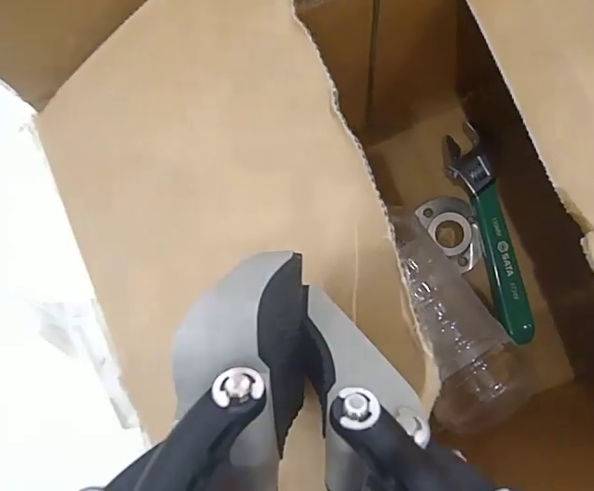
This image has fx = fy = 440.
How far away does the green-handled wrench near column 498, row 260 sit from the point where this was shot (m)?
around 0.301 m
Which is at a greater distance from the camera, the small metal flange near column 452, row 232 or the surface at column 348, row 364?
the small metal flange near column 452, row 232
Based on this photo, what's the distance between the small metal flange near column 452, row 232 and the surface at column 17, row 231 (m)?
around 0.345 m
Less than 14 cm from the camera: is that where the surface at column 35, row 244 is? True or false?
false
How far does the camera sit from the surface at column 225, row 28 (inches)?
around 6.6 in
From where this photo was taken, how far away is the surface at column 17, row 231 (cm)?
around 36.3 cm
